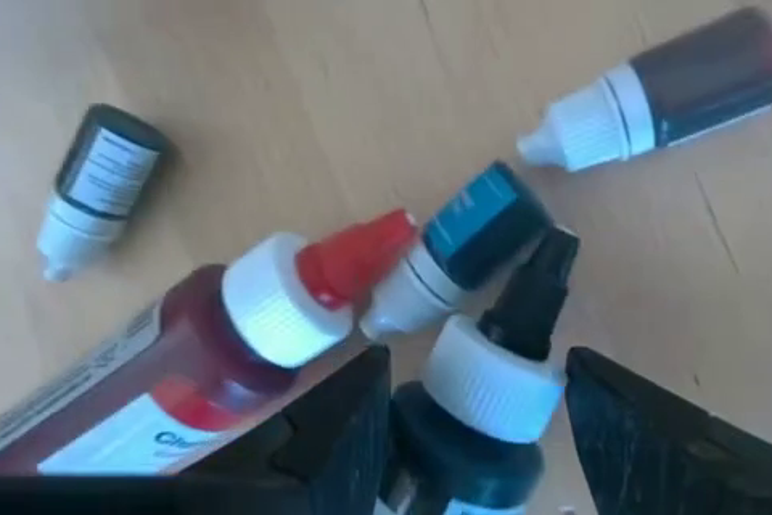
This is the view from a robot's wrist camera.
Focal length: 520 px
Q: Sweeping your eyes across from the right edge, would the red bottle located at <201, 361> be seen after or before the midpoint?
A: after
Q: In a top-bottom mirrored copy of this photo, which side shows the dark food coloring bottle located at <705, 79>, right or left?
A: right
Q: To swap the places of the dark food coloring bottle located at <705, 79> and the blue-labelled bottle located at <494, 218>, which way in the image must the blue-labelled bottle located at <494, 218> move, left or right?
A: right
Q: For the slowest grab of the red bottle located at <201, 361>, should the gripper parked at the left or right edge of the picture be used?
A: right
